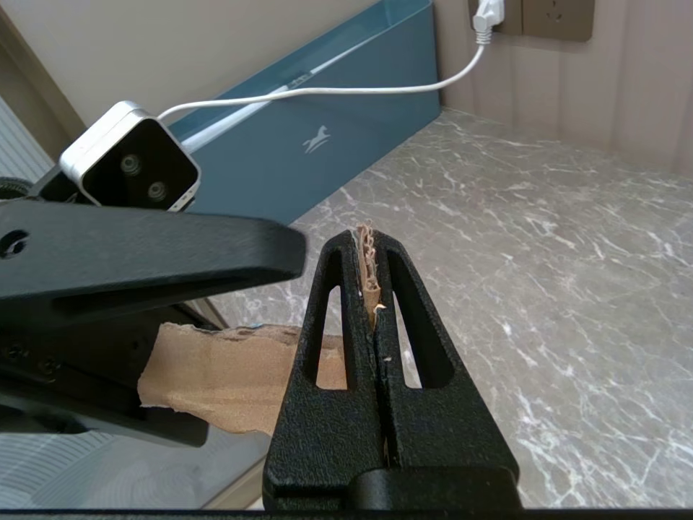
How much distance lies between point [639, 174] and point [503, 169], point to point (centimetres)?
16.2 centimetres.
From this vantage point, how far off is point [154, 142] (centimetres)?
18.9 centimetres.
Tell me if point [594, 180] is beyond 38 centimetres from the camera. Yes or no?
Yes.
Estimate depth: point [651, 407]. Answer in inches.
15.4 inches.
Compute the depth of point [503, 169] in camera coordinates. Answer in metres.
0.664 metres.
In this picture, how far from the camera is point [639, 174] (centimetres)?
59.1 centimetres.
